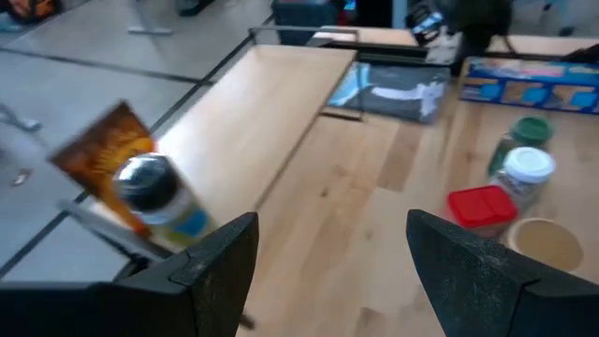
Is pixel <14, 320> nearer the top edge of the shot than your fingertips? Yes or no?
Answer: No.
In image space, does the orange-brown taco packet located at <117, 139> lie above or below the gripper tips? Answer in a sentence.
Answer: The orange-brown taco packet located at <117, 139> appears above the gripper tips in the image.
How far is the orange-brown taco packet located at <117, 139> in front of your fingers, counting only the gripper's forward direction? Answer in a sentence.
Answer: Looking down the gripper's axis, the fingertips are behind the orange-brown taco packet located at <117, 139> by 16.2 centimeters.
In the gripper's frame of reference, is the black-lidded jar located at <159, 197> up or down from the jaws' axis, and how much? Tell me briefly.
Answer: It's 3.7 centimeters down.
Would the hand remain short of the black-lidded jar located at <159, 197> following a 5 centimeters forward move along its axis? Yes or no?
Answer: Yes
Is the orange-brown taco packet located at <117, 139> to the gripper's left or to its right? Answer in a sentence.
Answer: Compared with the jaws, the orange-brown taco packet located at <117, 139> is off to the left.
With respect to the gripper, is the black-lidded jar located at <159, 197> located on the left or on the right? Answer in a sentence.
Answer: To bring the tool in line with the black-lidded jar located at <159, 197>, nudge it left.
